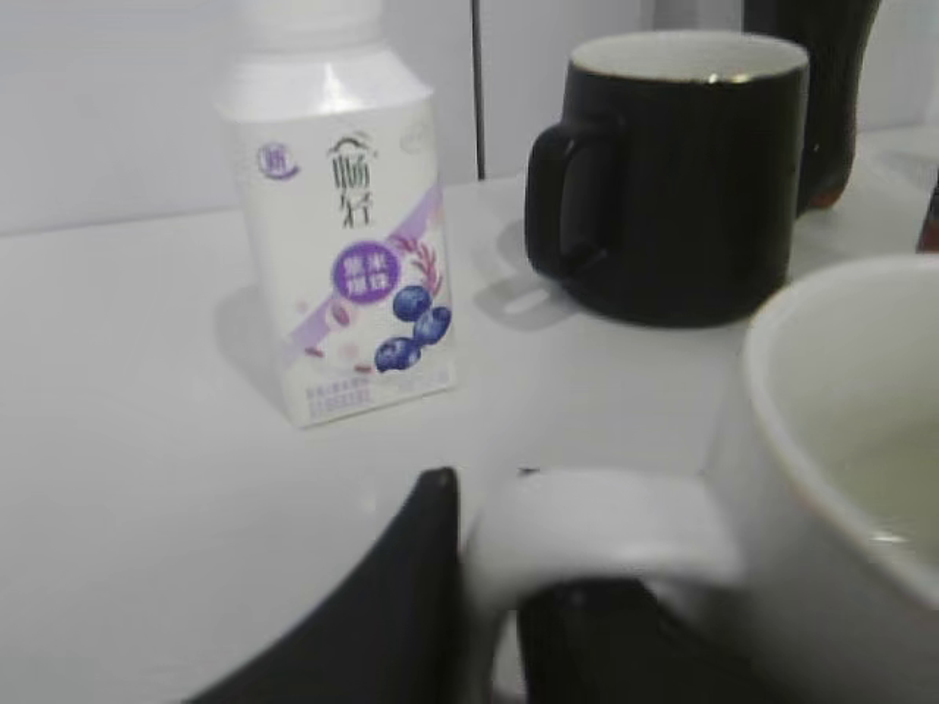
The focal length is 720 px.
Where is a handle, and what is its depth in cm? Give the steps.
Position in the image: (562, 140)
Opposite edges: (539, 271), (580, 122)
Apparent size = sqrt((580 - 539)^2 + (271 - 122)^2) = 155 px
Real size: about 5.0 cm
Distance from the camera = focal length * real size / apparent size = 720 * 5.0 / 155 = 23.2 cm
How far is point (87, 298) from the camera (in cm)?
29.4
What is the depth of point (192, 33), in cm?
33.3
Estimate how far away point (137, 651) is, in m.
0.154
